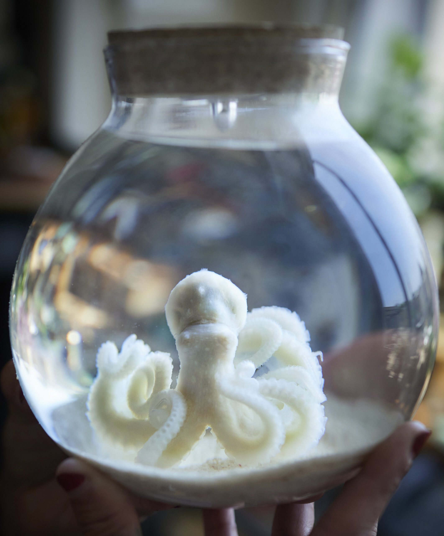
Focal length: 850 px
Operator: What distance separates the cork stopper from the camera?
Robot: 267 millimeters
Operator: Say whether the glass jar at pixel (216, 238) is located less than 420 millimeters from the camera that shot this.
Robot: yes
Operator: How far is the glass jar at pixel (216, 238) away from the jar neck at pixel (224, 120)?
Robot: 41 millimeters
Operator: Find the depth of the jar neck.
Robot: 282 millimeters
Operator: What is the Euclidean distance between the cork stopper at pixel (225, 60) and the white octopus at pixel (212, 382)?
Robot: 105 millimeters
Operator: So how far away from us is pixel (304, 30) in this picture?
Robot: 265 millimeters
Operator: Check: pixel (224, 142) nearer than 410 millimeters to camera?
Robot: yes
Operator: What distance separates pixel (90, 421) from the camera?
Robot: 297 millimeters
